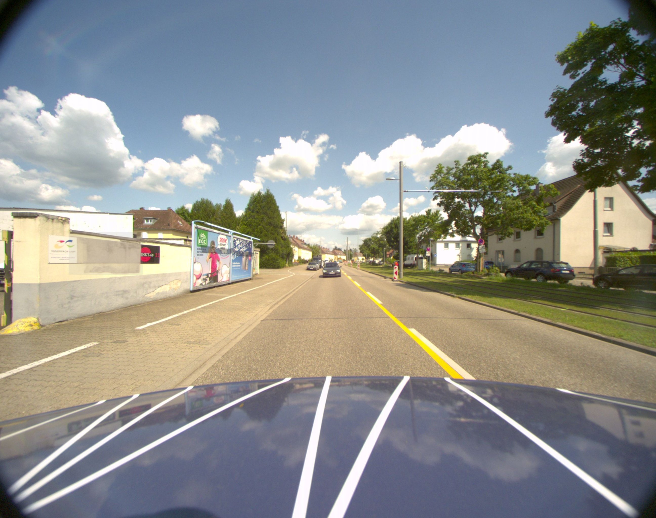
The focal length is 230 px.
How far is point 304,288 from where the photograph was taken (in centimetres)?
1405

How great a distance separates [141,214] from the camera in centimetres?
4063

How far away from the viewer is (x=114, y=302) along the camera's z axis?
20.9ft

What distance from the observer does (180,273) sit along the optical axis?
360 inches

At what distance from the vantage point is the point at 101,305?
601 cm

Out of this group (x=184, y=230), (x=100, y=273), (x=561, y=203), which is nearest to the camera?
(x=100, y=273)

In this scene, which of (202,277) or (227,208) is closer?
(202,277)

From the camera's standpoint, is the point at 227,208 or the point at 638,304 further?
the point at 227,208

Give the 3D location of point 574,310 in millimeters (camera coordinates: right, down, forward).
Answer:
(8448, 1681, 7934)

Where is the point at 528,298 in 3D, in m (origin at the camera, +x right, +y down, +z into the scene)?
(9.07, 1.66, 10.49)

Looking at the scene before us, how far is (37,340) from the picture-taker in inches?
175

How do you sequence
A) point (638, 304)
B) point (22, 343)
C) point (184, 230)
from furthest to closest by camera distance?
point (184, 230)
point (638, 304)
point (22, 343)

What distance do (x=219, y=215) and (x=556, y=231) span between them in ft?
195

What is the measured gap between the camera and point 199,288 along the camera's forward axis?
10.3 m

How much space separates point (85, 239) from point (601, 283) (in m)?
22.7

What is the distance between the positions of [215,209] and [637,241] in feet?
224

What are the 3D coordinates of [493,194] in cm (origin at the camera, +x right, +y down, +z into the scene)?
(1590, -653, 2229)

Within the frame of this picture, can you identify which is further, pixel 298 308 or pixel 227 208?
pixel 227 208

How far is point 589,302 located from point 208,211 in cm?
5914

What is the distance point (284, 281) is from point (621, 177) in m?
21.5

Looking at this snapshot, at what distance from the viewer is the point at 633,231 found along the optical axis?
87.0 ft

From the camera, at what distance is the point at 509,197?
75.3 feet

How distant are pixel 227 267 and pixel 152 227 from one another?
113 feet
